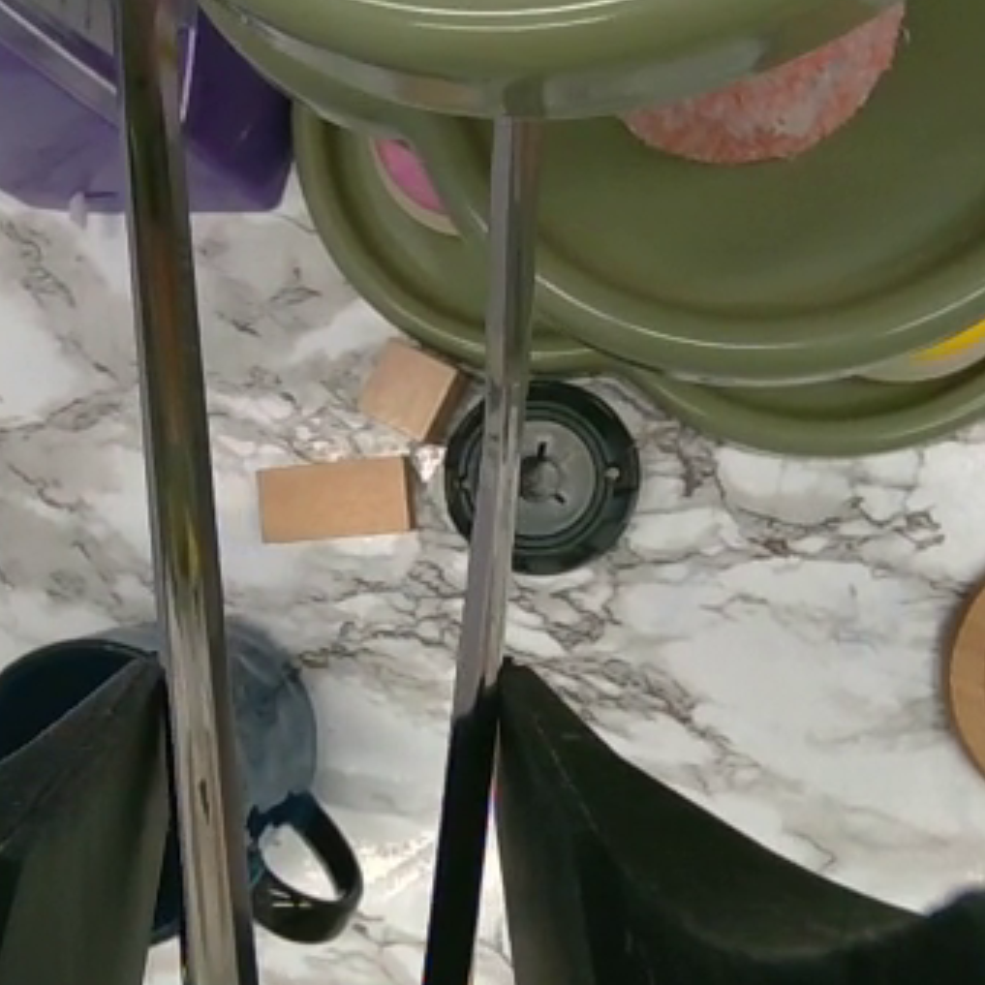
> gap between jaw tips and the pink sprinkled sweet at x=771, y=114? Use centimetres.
12.9 centimetres
